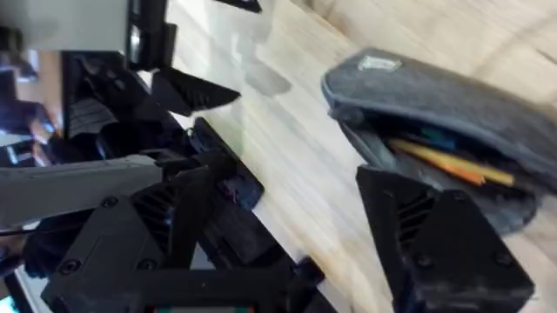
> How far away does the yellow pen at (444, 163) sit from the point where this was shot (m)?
0.304
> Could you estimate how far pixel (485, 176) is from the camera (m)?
0.282
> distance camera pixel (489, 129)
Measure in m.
0.228
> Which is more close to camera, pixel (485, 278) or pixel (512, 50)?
pixel (485, 278)
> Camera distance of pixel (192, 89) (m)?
0.377
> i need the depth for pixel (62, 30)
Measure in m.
0.285
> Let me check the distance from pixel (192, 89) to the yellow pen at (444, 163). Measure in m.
0.284
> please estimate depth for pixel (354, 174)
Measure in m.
0.425
